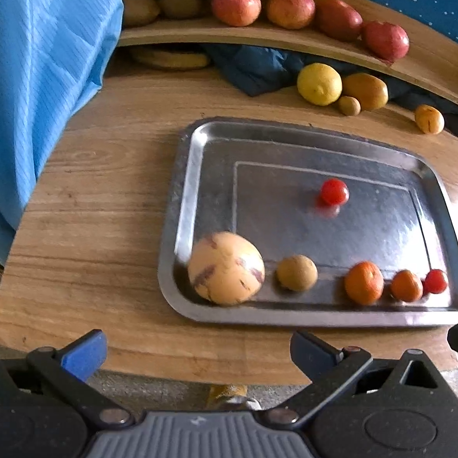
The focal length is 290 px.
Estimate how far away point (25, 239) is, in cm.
22.9
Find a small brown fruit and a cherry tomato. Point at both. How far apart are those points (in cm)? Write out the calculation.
Small brown fruit: pixel (297, 273), depth ≈ 19.0 cm
Cherry tomato: pixel (435, 281), depth ≈ 18.3 cm
Difference across the image ≈ 13.5 cm
Depth difference = 19.0 - 18.3 = 0.7 cm
Distance = √(difference across the image² + depth difference²) = √(13.5² + 0.7²) = 13.5 cm
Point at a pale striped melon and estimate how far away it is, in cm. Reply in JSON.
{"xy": [226, 267], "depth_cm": 17.1}
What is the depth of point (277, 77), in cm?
29.2
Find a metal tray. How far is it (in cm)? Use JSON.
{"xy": [192, 180], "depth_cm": 24.3}
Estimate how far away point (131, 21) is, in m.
0.27
